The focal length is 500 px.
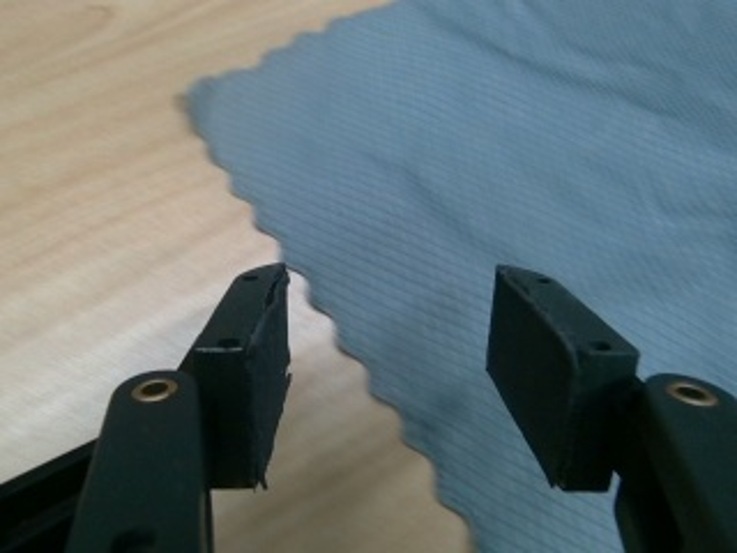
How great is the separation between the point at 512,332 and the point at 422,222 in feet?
0.19

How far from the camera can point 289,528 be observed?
0.10 meters

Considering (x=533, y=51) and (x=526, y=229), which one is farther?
(x=533, y=51)

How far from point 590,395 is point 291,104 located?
12.4 centimetres

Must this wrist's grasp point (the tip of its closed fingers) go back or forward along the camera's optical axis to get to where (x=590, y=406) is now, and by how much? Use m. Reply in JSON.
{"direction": "back", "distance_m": 0.043}

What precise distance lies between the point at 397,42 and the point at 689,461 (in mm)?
160

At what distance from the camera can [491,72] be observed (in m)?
0.17

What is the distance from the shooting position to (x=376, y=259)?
135 millimetres

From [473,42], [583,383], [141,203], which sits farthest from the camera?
[473,42]

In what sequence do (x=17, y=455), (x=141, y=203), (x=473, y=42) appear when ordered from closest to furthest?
(x=17, y=455)
(x=141, y=203)
(x=473, y=42)

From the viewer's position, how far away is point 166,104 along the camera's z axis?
0.15m

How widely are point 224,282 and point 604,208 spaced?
0.11m

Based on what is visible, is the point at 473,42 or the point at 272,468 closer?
the point at 272,468

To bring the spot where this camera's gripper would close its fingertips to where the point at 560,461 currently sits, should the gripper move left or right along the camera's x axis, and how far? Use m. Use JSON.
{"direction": "right", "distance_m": 0.025}

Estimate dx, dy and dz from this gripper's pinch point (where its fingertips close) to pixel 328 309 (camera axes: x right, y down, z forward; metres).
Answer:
(-0.014, 0.001, 0.012)

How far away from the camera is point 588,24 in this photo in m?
0.19

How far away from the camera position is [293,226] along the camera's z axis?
0.446ft

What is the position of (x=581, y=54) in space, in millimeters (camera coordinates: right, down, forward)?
(77, -80, 185)

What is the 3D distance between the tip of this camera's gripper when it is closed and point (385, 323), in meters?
0.01

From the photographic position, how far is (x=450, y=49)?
0.581 ft

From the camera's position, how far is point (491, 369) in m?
0.11

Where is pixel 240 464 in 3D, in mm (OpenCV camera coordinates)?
(-19, 28, 72)

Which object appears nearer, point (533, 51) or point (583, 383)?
point (583, 383)

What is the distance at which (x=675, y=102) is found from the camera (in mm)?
178

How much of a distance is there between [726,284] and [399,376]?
9.5 centimetres

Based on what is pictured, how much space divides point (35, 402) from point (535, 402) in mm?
104

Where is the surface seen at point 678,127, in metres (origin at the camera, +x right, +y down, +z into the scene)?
(0.103, -0.050, 0.172)
